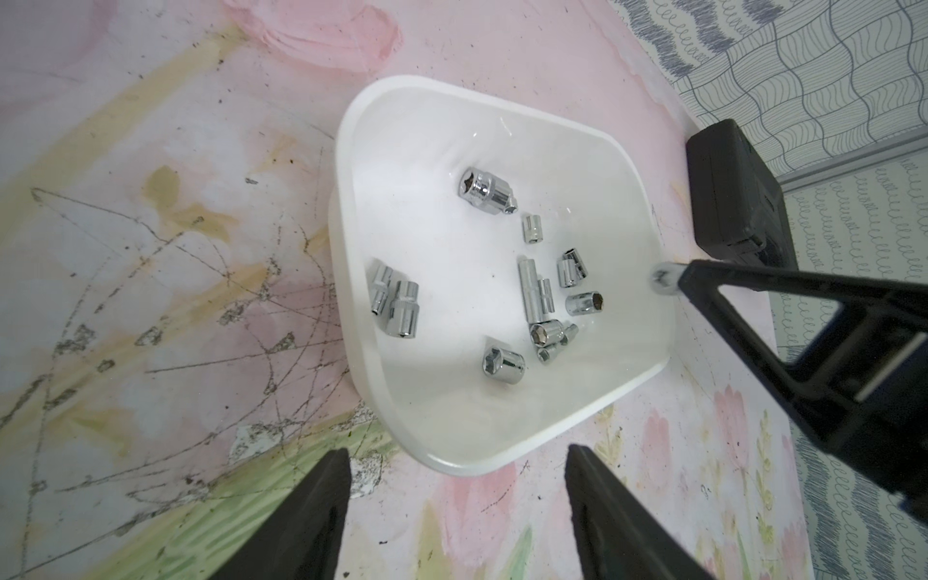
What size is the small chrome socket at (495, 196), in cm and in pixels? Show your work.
Real size ≈ 4.9 cm
Opposite edges: (460, 179), (517, 207)
Size in the image = √((517 − 460)² + (207 − 179)²) = 64 px
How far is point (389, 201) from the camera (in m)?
0.201
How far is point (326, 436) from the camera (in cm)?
16.1
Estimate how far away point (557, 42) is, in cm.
35.7
